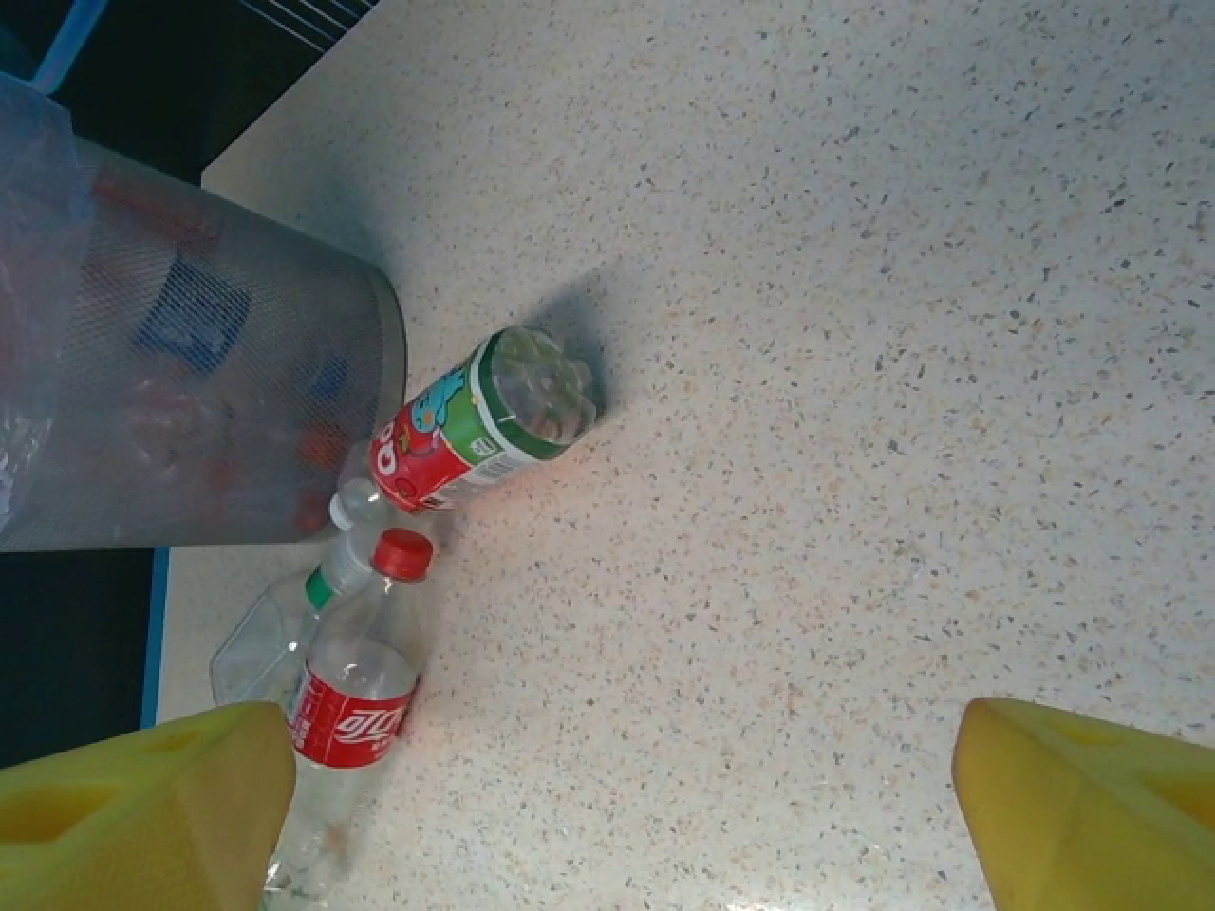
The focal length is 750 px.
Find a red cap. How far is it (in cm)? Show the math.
Position in the image: (403, 555)
Edge pixels: (379, 545), (428, 565)
Apparent size = sqrt((428 - 379)**2 + (565 - 545)**2) = 53 px
Actual size ~ 2.8 cm
Depth = focal length * actual size / apparent size = 750 * 2.8 / 53 = 39.6 cm
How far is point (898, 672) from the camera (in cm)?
25.9
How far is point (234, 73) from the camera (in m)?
0.656
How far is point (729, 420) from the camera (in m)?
0.317
